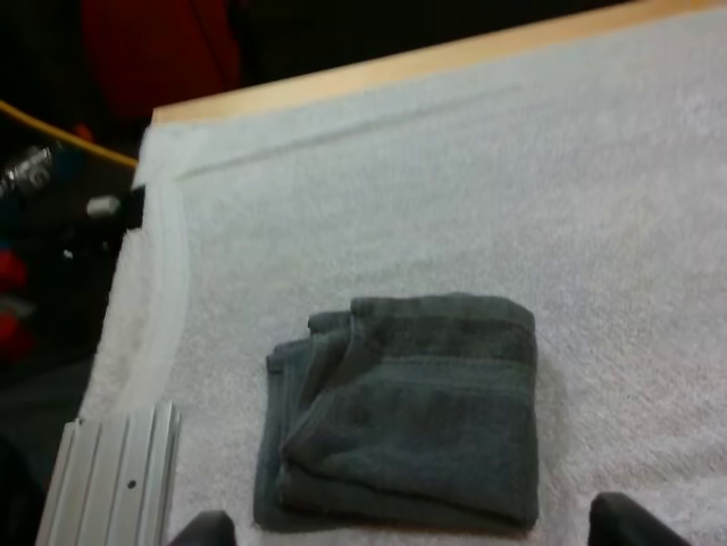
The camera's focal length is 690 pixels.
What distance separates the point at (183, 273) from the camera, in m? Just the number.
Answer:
0.542
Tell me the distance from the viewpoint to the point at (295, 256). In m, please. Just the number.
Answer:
0.543
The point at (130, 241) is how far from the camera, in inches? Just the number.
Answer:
22.9
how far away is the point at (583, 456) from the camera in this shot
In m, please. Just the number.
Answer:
0.374
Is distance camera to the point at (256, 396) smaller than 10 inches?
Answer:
no
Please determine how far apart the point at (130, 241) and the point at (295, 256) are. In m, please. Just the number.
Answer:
0.149
